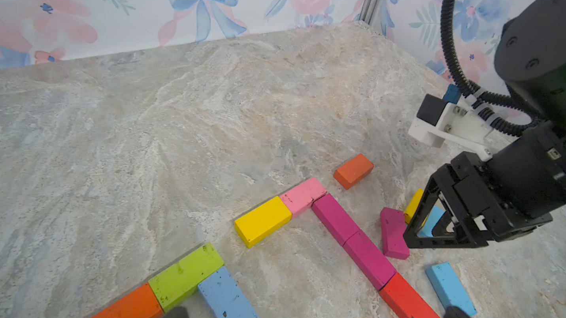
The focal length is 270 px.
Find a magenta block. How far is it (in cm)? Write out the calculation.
Position in the image: (392, 217)
Edges: (393, 209), (396, 258)
Apparent size = sqrt((396 - 393)^2 + (258 - 209)^2) = 49 px
Actual size ≈ 6.1 cm
Distance = focal length * actual size / apparent size = 270 * 6.1 / 49 = 33.6 cm
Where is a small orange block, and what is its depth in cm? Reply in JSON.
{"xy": [358, 167], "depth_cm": 39.5}
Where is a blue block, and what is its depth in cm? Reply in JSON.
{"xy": [231, 307], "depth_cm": 24.3}
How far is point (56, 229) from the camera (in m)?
0.263
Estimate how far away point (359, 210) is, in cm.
36.4
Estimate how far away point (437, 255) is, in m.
0.348
